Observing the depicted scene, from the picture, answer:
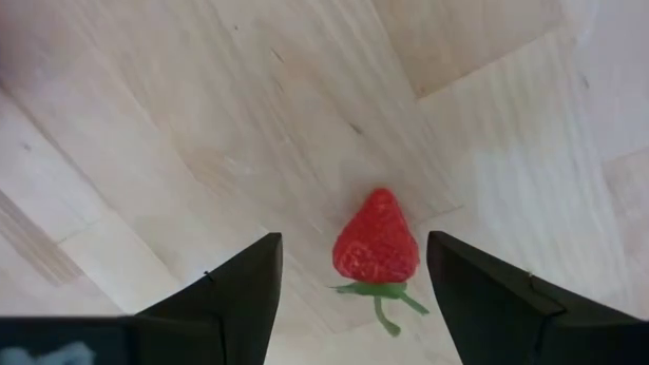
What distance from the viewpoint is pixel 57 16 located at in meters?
0.12

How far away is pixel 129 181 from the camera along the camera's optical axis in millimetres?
148

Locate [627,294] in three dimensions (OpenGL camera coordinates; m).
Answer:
(0.128, -0.048, -0.144)

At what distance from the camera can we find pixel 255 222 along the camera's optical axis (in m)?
0.15

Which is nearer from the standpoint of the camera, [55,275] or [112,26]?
[112,26]

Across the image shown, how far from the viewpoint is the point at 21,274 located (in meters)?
0.18

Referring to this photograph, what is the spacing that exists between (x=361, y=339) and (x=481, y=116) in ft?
0.41

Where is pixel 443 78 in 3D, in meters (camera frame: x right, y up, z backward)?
(0.040, 0.035, -0.115)

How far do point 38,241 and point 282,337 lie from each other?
13.5cm

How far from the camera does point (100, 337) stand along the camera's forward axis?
0.03m

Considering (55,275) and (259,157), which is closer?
(259,157)

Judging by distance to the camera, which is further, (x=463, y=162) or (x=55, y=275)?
(x=55, y=275)

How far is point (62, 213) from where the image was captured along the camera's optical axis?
0.16 metres

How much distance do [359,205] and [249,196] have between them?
46 mm

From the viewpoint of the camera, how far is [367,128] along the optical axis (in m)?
0.12

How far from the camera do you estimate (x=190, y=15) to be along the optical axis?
11.5 cm

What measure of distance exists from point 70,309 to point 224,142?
152 millimetres
